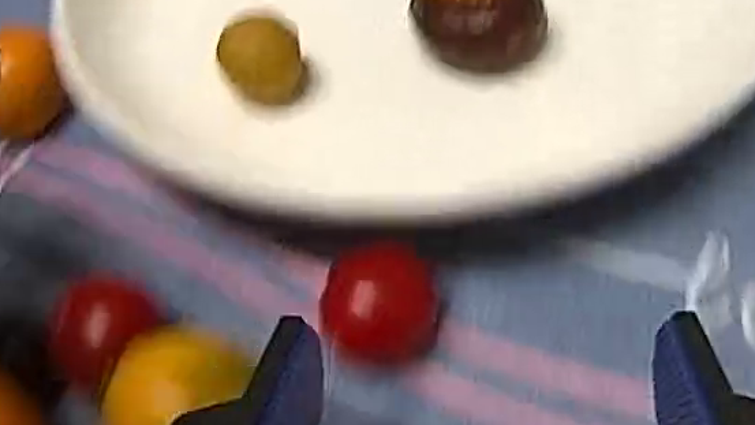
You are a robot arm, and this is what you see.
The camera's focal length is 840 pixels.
Query: Could a parallel gripper set to 14 mm close around the red cherry tomato seen at (378, 294)?
Result: No
Query: Find the depth of the red cherry tomato seen at (378, 294). Give it in millimeters.
Result: 192 mm
